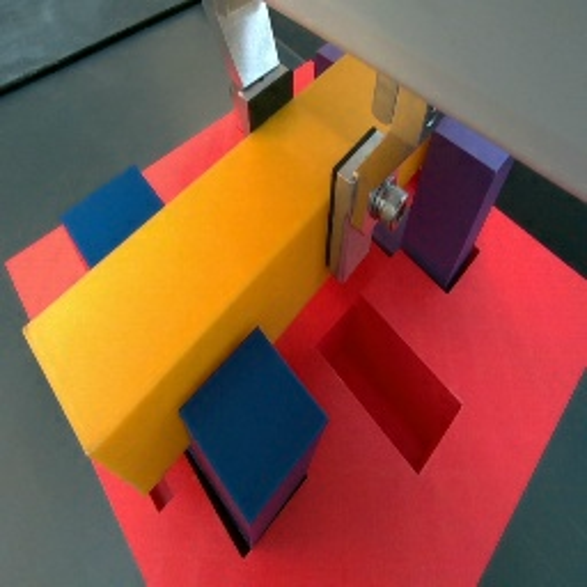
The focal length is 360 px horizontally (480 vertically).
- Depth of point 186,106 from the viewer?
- 33.6 centimeters
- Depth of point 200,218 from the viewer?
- 11.0 centimeters
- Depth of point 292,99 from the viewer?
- 13.8 centimeters
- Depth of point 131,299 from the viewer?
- 9.7 centimeters
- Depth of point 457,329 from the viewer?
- 17.7 centimeters
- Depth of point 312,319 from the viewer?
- 18.9 centimeters
